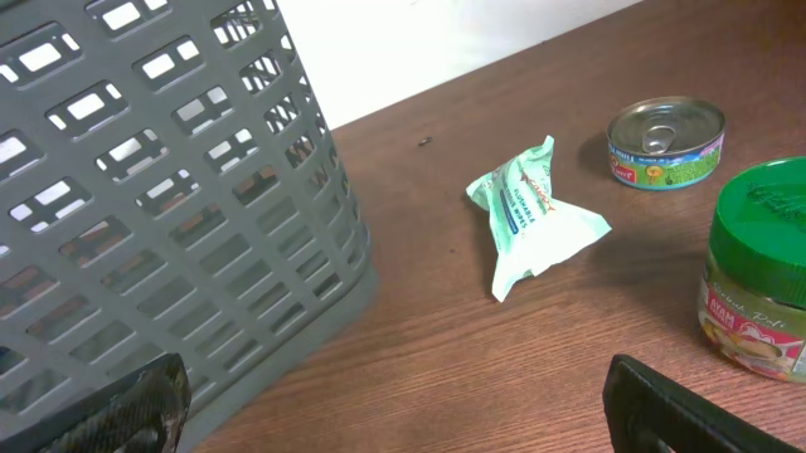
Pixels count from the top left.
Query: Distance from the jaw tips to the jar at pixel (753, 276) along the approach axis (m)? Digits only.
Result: 0.070
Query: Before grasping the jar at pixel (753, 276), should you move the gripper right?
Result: Yes.
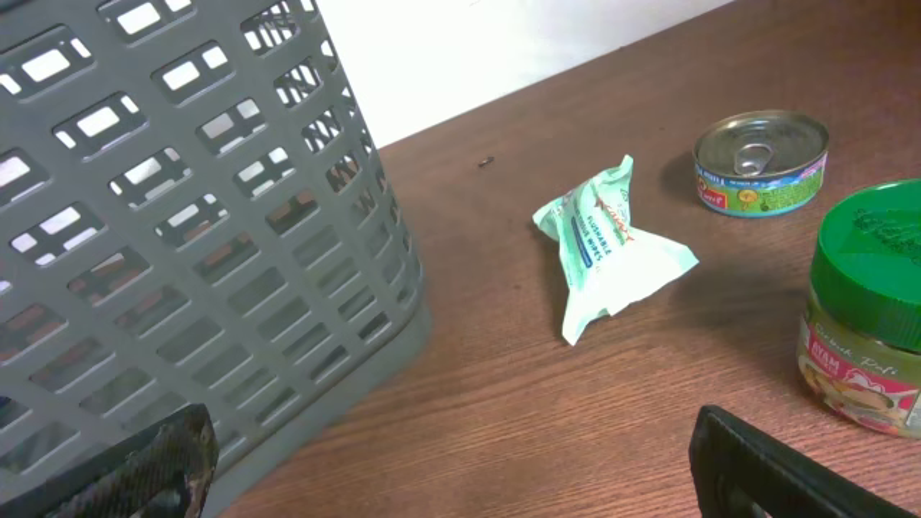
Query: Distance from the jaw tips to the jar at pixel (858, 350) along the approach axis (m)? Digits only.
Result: 0.072
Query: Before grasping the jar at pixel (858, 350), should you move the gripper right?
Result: Yes.
